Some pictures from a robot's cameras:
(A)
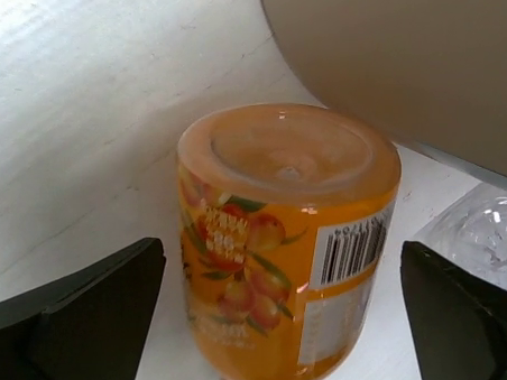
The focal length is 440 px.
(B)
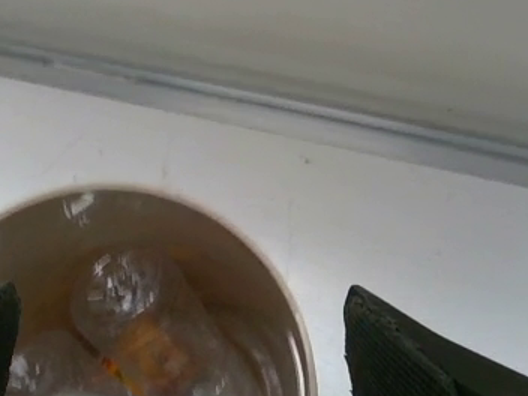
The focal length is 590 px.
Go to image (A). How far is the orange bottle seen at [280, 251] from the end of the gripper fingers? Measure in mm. 47 mm
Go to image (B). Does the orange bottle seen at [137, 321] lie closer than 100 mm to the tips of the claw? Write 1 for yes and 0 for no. 0
